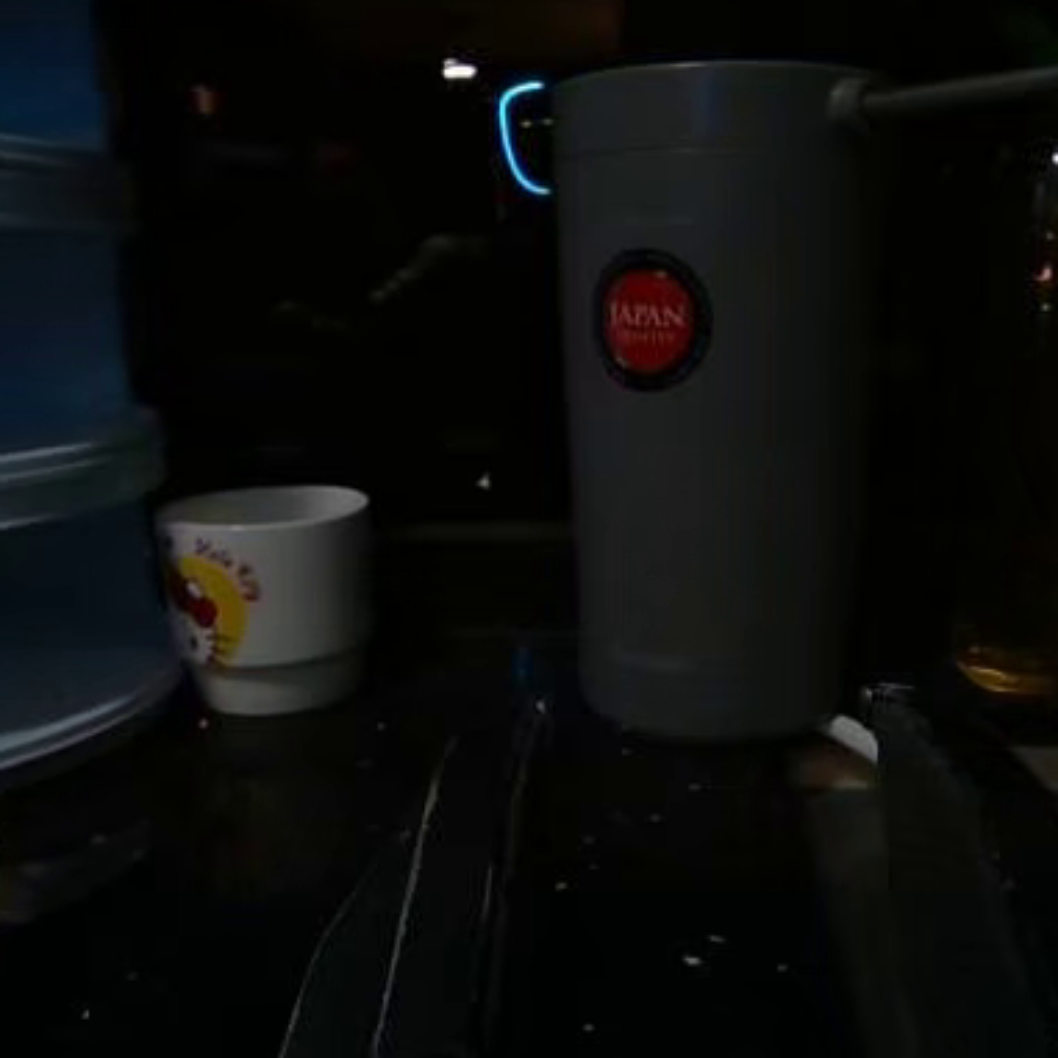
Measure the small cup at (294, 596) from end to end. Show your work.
Real size ~ 7.7 cm
Opposite edges: (171, 612), (366, 588)
Size in the image = sqrt((366 - 171)**2 + (612 - 588)**2) = 196 px
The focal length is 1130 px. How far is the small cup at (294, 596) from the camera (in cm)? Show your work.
Distance = focal length * real size / size in the image = 1130 * 7.7 / 196 = 44.4 cm
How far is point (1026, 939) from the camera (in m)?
0.070
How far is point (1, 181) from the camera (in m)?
0.362
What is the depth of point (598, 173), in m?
0.390
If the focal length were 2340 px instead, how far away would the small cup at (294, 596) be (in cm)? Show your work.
Distance = focal length * real size / size in the image = 2340 * 7.7 / 196 = 91.9 cm
